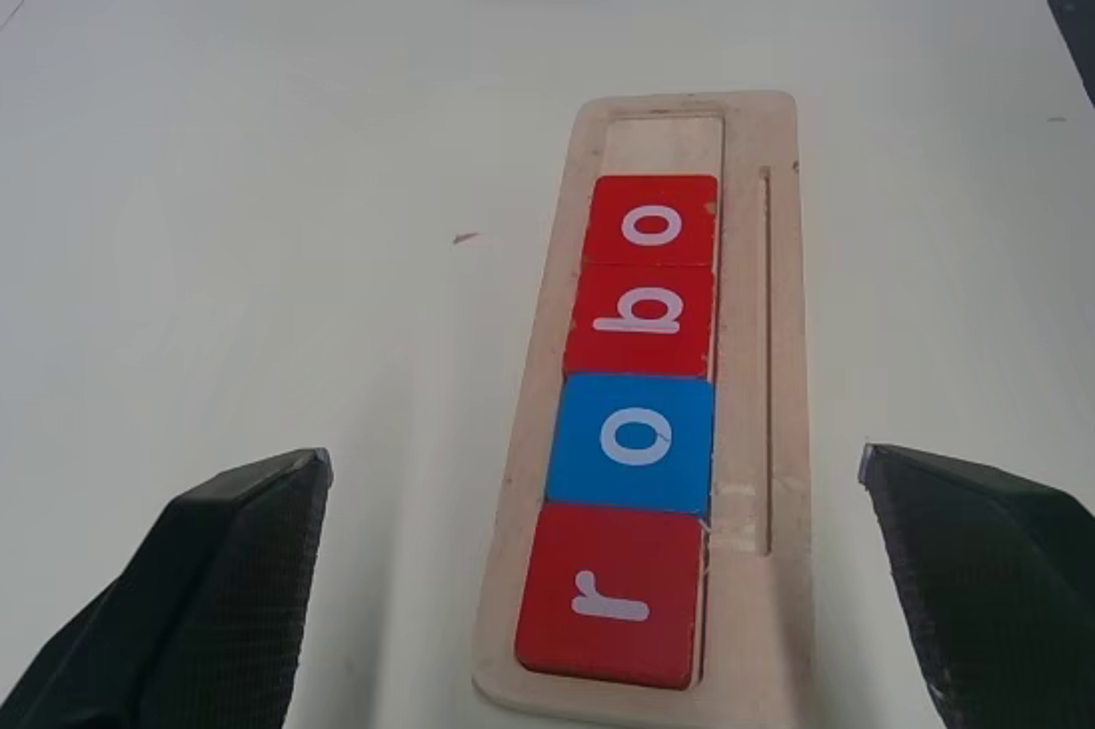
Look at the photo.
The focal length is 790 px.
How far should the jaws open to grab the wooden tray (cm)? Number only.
5.5

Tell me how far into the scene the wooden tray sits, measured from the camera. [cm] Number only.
14.7

